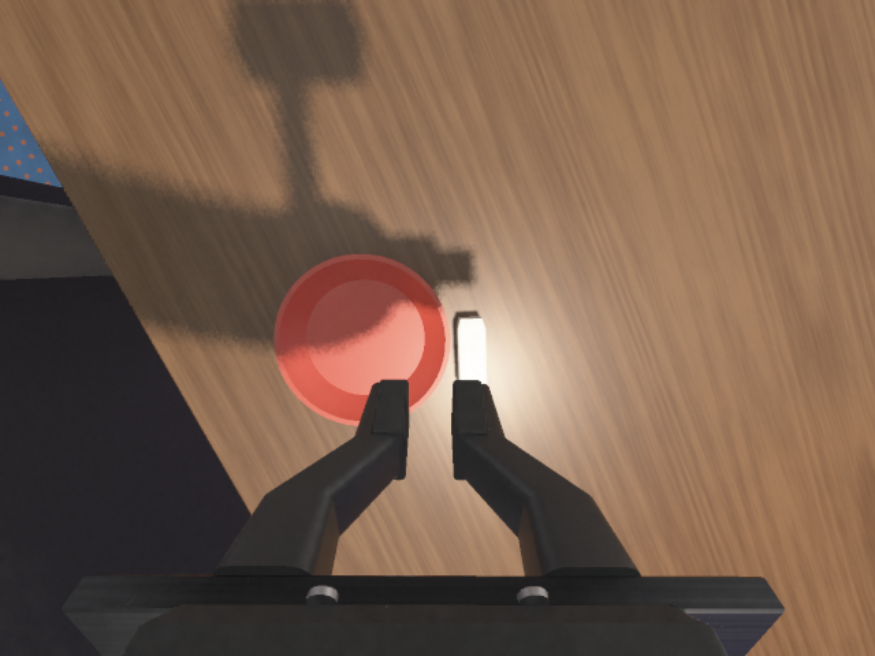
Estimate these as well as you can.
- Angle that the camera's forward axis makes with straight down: 9°
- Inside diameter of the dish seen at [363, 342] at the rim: 93 mm
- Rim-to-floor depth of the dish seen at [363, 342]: 13 mm
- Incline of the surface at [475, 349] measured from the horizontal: 0°
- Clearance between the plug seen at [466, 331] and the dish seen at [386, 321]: 6 mm
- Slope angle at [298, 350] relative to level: 46°
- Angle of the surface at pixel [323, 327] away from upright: 90°
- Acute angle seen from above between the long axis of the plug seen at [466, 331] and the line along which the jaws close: 86°
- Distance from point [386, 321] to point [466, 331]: 48 mm
